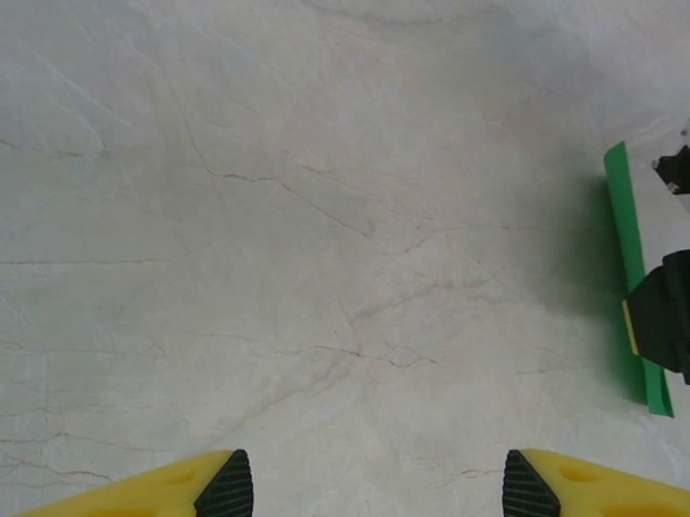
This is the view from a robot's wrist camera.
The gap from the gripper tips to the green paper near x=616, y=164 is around 36.8 cm.
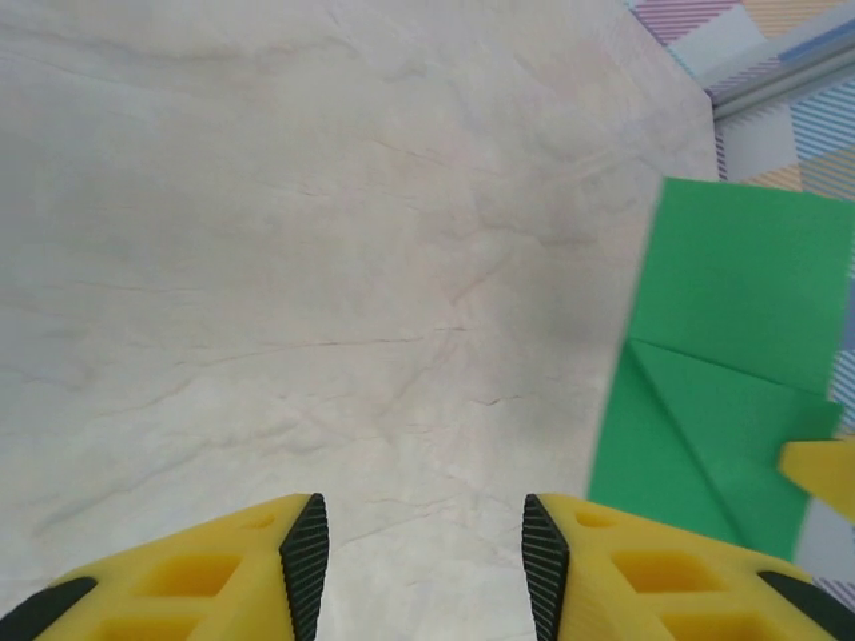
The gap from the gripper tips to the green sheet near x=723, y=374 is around 22.4 cm.
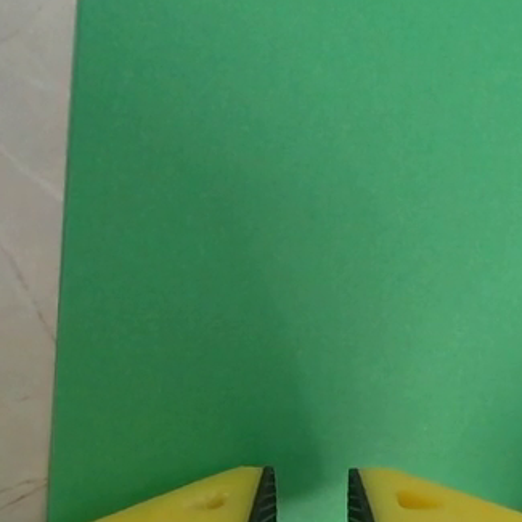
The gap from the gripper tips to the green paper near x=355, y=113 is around 5.8 cm.
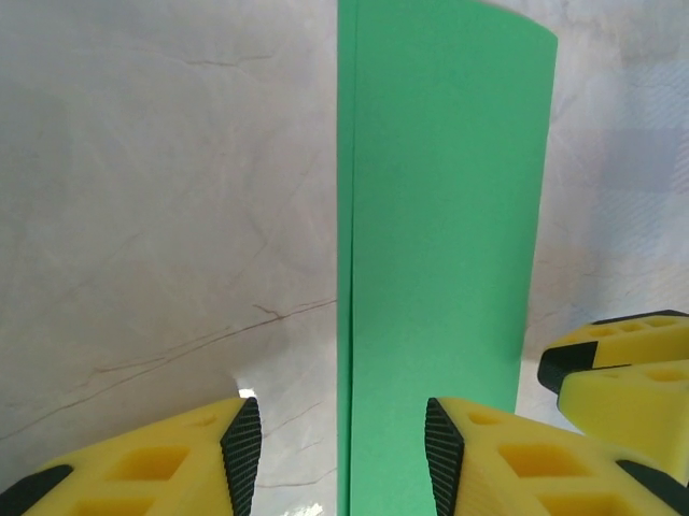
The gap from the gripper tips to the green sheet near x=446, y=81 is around 9.4 cm.
